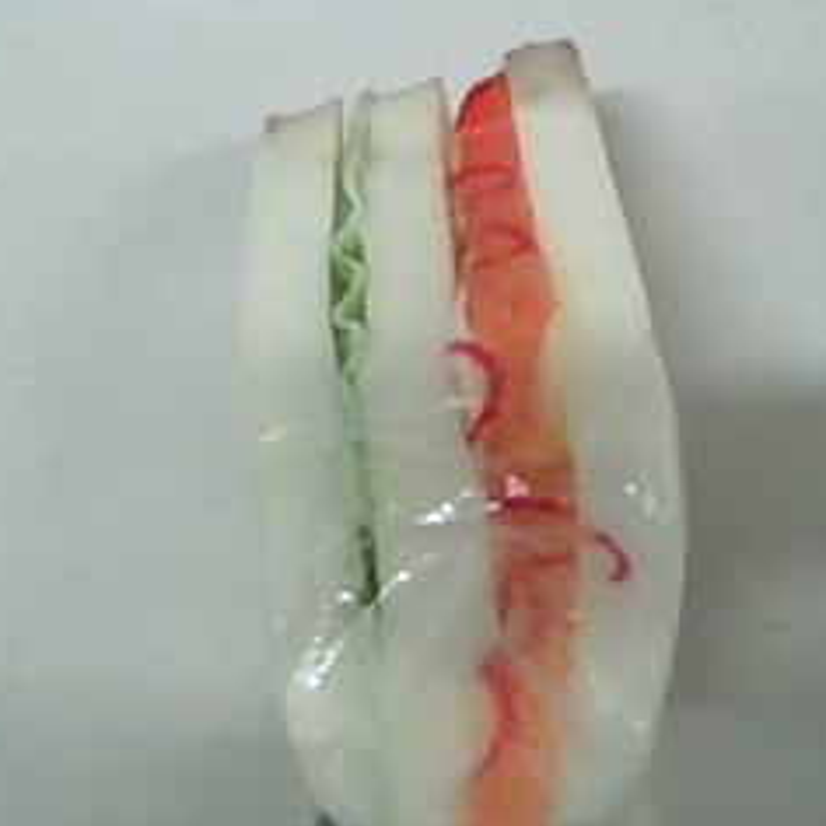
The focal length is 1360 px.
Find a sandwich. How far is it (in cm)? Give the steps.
Position in the image: (460, 537)
Endpoints: (271, 608), (685, 560)
Span in pixels = √((685 − 271)² + (608 − 560)²) = 417 px
Real span ≈ 4.4 cm
Depth = focal length × real span / span in pixels = 1360 × 4.4 / 417 = 14.4 cm
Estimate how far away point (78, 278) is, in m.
0.232
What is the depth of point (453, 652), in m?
0.135
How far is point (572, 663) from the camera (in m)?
0.135
